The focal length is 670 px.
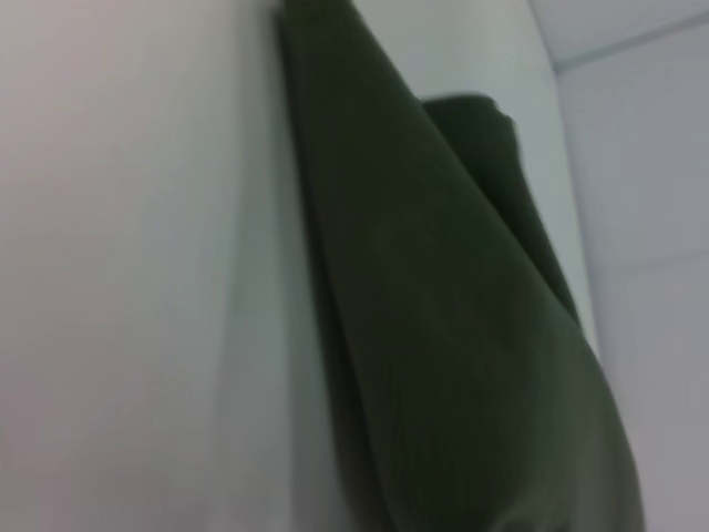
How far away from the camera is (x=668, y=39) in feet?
3.285

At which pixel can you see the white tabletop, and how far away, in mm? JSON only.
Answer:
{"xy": [123, 277], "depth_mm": 151}

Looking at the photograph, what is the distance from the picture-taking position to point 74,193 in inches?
5.67

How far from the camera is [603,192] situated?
960 mm

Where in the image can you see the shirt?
(443, 321)

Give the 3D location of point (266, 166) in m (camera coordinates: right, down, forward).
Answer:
(-0.026, -0.034, 0.220)

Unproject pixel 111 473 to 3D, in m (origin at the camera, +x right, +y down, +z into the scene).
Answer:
(-0.047, 0.041, 0.136)

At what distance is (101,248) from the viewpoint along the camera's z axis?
14.7 cm

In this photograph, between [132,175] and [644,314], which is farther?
[644,314]

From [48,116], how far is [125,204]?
2.5 cm

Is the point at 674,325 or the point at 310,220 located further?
the point at 674,325

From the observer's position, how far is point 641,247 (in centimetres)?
89.8

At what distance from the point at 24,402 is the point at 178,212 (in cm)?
6.6

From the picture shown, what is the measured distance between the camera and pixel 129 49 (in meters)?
0.172

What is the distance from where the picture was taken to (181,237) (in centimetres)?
17.2

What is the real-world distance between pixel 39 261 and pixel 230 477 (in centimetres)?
7.1

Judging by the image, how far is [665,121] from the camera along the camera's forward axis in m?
0.955

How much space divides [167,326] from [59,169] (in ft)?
0.141

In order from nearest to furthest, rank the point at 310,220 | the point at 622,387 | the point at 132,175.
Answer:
1. the point at 132,175
2. the point at 310,220
3. the point at 622,387
